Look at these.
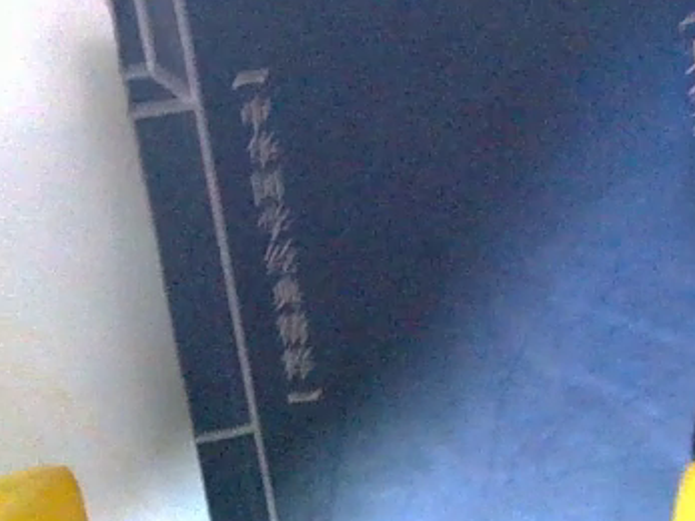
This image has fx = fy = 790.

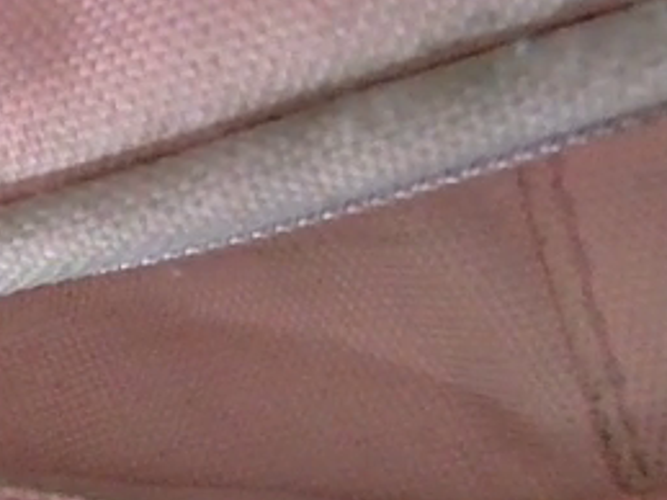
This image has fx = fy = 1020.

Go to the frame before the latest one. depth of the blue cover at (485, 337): 103 mm
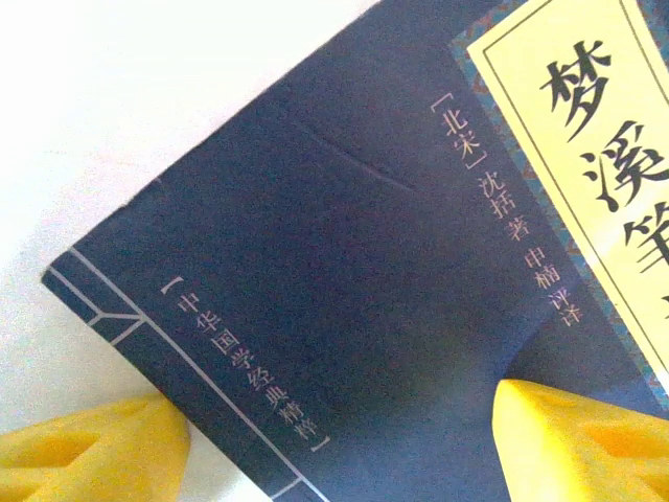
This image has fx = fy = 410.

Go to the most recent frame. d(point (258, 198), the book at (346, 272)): 22 mm
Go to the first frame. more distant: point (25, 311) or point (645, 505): Point (25, 311)
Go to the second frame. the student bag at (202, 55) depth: 68 mm
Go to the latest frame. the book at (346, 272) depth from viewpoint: 81 mm
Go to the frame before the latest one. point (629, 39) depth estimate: 67 mm
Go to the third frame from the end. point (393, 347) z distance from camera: 106 mm
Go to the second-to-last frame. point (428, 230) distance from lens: 84 mm
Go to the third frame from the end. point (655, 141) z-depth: 94 mm
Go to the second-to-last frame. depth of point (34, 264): 73 mm
